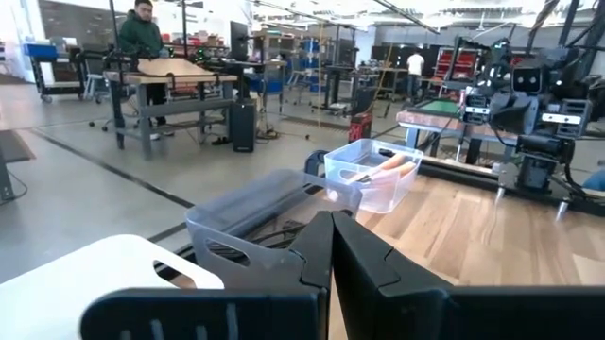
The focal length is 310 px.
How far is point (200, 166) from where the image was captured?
326.9cm

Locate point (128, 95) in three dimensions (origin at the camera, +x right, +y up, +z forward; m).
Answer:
(-2.141, 0.934, 3.686)

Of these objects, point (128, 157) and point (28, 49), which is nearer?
point (128, 157)

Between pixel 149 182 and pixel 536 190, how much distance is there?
112.58 inches

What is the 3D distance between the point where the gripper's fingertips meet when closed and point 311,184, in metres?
0.369

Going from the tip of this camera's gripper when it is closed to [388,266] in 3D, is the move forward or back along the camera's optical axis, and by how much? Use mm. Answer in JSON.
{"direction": "back", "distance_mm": 44}

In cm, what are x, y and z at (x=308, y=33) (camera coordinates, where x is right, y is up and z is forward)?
(6.5, 221.9, 485.9)

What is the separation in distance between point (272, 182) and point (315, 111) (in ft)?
16.721

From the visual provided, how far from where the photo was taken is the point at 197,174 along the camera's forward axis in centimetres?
305.6

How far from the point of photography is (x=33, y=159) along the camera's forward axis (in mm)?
3144

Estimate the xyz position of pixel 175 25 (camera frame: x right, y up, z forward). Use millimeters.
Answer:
(-1889, 2149, 4442)

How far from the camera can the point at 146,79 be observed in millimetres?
3200

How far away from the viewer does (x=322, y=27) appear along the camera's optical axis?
4719 millimetres

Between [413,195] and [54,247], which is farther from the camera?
[54,247]

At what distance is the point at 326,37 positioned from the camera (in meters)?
4.781

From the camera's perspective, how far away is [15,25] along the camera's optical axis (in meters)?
4.680

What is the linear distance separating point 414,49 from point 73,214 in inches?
180.92

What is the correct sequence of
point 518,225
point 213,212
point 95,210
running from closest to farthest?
point 213,212 < point 518,225 < point 95,210

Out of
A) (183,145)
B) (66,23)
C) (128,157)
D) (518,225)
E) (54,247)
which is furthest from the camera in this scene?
(66,23)

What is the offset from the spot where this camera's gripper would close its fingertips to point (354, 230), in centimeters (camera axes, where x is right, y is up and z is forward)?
(0.4, 0.3, -2.3)

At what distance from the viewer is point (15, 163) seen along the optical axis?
9.880 feet

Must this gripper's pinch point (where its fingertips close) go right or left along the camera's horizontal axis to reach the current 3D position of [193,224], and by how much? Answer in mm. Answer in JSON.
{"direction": "left", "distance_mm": 124}

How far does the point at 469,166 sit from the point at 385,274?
0.833 meters

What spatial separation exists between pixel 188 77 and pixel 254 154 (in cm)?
116.5

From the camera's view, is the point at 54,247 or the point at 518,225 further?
the point at 54,247

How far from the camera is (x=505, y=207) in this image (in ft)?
1.965

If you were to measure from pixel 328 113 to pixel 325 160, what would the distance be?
4998 mm
